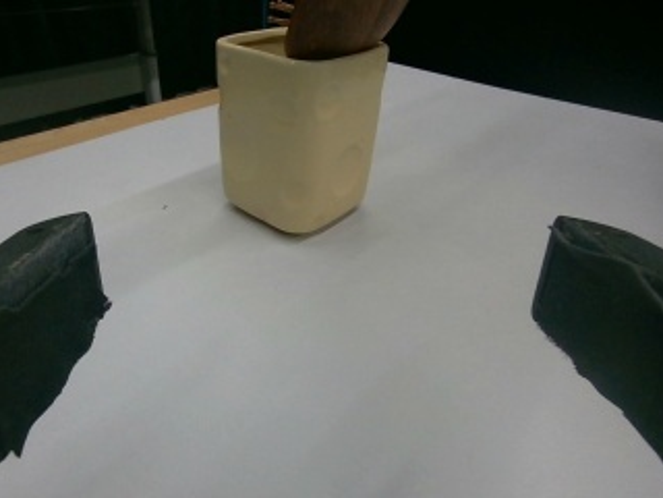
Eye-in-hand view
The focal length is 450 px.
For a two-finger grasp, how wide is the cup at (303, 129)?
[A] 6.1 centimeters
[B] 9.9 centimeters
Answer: [B]
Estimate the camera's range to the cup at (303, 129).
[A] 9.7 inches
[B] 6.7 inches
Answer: [A]
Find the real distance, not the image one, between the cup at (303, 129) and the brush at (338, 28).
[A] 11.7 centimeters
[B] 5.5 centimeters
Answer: [B]
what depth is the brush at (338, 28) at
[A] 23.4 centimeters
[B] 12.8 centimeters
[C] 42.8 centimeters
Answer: [A]
